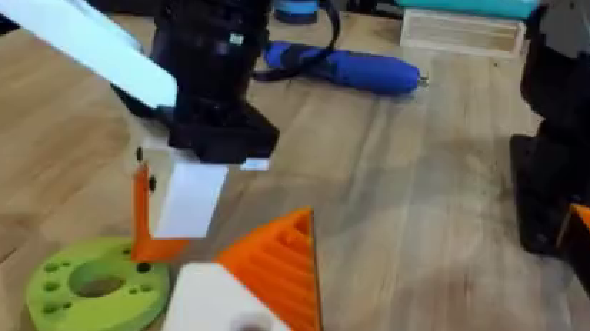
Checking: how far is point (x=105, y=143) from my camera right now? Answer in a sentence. Measured from the camera, point (x=105, y=143) is 53.4 cm away.
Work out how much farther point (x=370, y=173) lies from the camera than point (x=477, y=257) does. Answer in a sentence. The camera's distance to point (x=370, y=173) is greater than its distance to point (x=477, y=257) by 10.0 cm.
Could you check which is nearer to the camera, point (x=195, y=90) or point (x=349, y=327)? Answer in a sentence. In the depth comparison of point (x=195, y=90) and point (x=349, y=327), the closer one is point (x=195, y=90).
